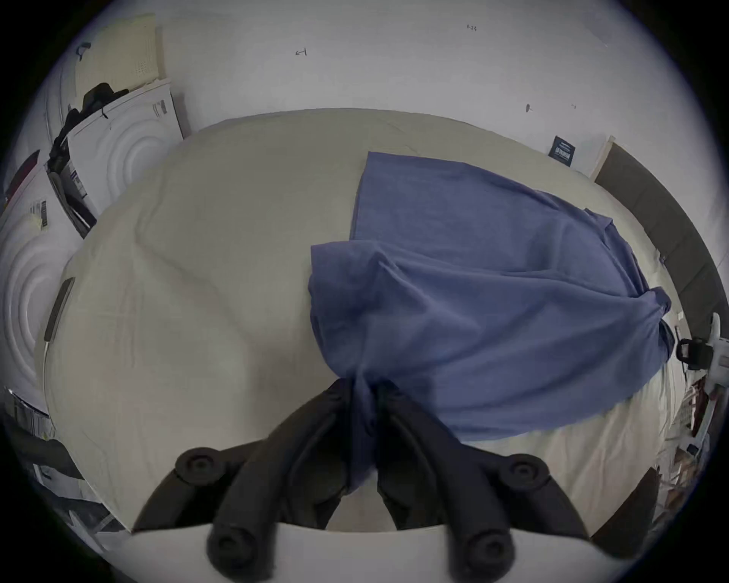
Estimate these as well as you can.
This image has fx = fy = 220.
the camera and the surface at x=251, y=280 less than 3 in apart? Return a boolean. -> false
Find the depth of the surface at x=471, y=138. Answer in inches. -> 18.3 in
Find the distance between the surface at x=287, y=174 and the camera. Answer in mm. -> 253 mm
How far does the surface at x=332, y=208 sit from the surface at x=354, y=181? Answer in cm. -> 6.5 cm
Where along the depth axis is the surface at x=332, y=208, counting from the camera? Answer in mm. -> 208 mm
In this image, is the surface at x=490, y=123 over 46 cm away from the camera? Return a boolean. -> true
